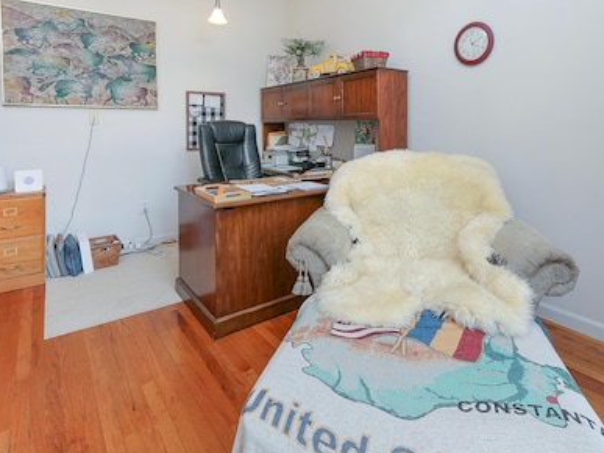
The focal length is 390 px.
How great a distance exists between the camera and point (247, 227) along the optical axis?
229 cm

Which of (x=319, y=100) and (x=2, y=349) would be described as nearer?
(x=2, y=349)

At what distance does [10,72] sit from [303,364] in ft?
11.1

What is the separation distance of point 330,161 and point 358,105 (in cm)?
83

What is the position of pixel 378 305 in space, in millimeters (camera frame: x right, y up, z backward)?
(267, -263, -1352)

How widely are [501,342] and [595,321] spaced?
1387mm

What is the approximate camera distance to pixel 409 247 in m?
1.79

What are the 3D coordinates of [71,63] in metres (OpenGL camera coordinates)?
(-1.90, 1.37, -3.31)

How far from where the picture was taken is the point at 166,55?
146 inches

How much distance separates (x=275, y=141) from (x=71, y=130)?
189cm

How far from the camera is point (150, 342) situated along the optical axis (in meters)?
2.26

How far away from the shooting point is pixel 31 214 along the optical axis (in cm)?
292

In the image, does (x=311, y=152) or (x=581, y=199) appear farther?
(x=311, y=152)

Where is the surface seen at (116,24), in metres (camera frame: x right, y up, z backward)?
(-1.60, 1.77, -3.42)

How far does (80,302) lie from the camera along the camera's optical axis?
9.04 feet

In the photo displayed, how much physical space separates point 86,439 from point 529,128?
8.59 feet

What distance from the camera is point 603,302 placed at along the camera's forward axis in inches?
81.2

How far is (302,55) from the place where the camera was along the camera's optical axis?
3733 millimetres

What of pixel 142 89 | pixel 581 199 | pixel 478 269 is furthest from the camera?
pixel 142 89

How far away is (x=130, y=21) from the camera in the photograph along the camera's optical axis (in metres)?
3.47

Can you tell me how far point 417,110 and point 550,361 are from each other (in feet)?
7.09

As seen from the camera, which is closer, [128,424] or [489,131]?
[128,424]

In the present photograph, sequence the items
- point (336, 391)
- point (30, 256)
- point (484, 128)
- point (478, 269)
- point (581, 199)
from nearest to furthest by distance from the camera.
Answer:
point (336, 391) < point (478, 269) < point (581, 199) < point (484, 128) < point (30, 256)
